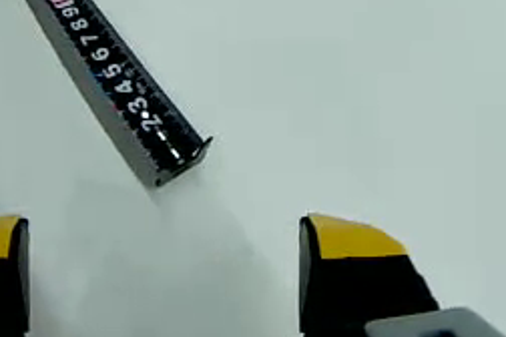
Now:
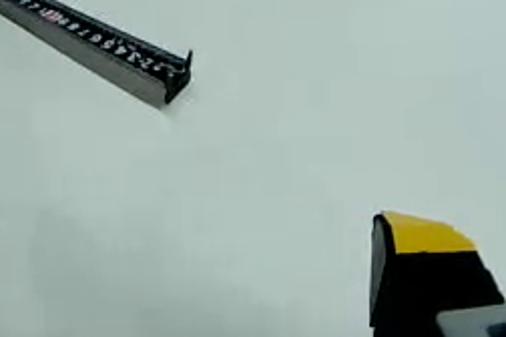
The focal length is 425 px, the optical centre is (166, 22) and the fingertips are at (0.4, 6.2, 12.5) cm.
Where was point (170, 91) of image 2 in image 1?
[164, 177]
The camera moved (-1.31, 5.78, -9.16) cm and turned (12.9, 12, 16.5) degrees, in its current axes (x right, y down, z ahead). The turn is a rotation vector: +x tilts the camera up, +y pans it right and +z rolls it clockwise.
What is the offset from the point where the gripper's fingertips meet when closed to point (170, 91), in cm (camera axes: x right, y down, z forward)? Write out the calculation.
Same point in image 1: (164, 177)
Lens distortion: small
With the camera's turn undone = (164, 177) rotated by (-12.9, -12, -16.5) degrees = (135, 306)
Parallax in y = 306 - 91 = 215 px
Pixels from centre = 306 - 22 = 284 px
Depth = (focal length × move down - pixels from centre × move ahead) / parallax = (425 × 5.78 - 284 × (-9.16)) / 215 = (2456.5 - (-2601.44)) / 215 = 5057.94 / 215 = 23.5 cm
Right of the camera = (x - centre x) × depth / focal length = (170 - 166) × 23.5 / 425 = 0.2 cm
Down from the camera = (y - centre y) × depth / focal length = (91 - 22) × 23.5 / 425 = 3.8 cm
Offset = (right, down, depth) - fingertips = (0.2, 3.8, 23.5) - (0.4, 6.2, 12.5) = (-0.2, -2.4, 11.0) cm
Between the fingers? no
